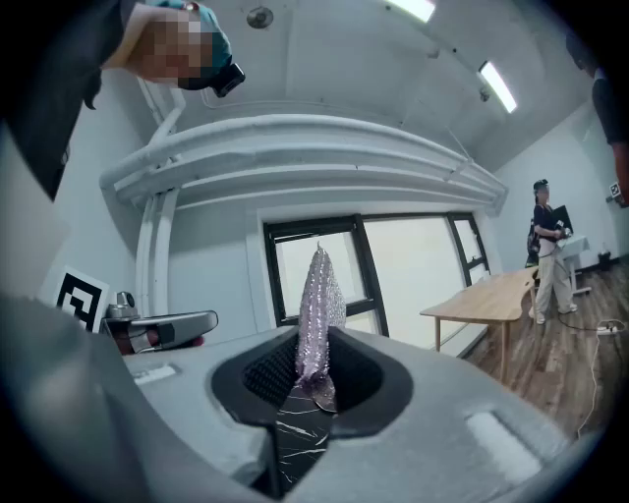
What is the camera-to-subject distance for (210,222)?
37.72 inches

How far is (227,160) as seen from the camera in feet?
2.475

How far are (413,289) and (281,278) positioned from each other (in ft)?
4.720

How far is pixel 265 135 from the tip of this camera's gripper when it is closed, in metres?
0.936

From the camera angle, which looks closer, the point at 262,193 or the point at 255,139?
the point at 255,139

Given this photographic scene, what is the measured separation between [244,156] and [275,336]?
1.037 metres

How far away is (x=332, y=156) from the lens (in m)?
0.923

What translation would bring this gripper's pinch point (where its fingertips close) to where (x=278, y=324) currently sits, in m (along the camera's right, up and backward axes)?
(-0.295, -0.532, -0.998)

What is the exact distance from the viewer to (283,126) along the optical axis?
649 mm

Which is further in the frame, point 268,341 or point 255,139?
point 255,139

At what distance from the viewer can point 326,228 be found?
54.94 inches

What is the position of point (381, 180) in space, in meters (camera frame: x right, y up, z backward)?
(0.662, 0.725, -1.336)

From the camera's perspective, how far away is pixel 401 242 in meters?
1.613

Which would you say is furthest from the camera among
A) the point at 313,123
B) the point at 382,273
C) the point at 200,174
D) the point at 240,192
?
the point at 382,273

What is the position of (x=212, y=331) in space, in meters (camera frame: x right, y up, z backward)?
(-0.670, -0.516, -0.779)

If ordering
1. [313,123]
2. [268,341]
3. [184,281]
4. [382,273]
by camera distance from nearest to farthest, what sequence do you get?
[268,341] → [313,123] → [184,281] → [382,273]

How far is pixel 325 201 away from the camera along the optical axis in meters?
1.154

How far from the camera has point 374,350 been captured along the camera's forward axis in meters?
0.066

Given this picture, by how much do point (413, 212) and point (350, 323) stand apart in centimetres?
157.2

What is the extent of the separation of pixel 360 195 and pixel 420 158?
2.293 ft

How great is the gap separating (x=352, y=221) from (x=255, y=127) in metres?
1.154

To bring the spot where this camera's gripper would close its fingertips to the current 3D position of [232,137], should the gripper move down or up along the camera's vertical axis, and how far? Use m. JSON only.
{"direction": "up", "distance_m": 0.673}

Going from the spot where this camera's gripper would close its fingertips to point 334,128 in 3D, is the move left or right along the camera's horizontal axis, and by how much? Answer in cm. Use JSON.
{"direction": "right", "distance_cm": 11.5}

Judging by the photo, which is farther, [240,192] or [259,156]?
[240,192]

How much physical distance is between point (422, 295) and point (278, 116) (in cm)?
209.3

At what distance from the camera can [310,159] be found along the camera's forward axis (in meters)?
0.903

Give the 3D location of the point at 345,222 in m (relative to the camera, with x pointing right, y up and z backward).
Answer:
(0.296, 0.299, -1.459)
